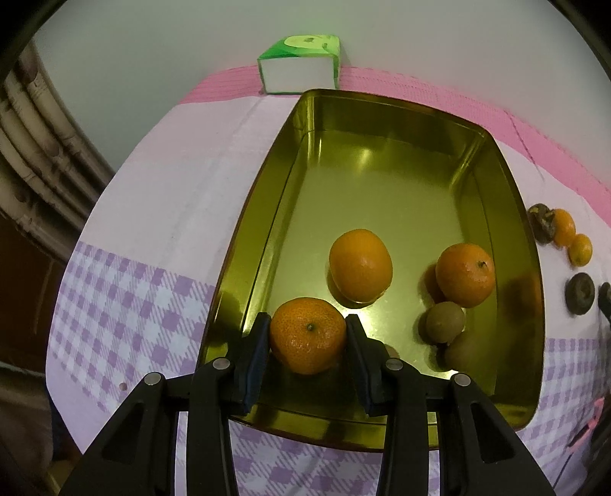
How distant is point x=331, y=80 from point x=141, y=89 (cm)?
48.9 cm
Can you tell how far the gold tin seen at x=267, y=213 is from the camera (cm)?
14.4 cm or so.
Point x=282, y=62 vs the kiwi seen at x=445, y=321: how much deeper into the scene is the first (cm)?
It's 9.5 cm deeper.
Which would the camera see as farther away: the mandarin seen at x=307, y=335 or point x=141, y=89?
Probably point x=141, y=89.
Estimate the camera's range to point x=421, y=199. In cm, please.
It's roughly 16.8 cm from the lens.
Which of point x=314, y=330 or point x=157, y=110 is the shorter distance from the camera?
Point x=314, y=330 is nearer.
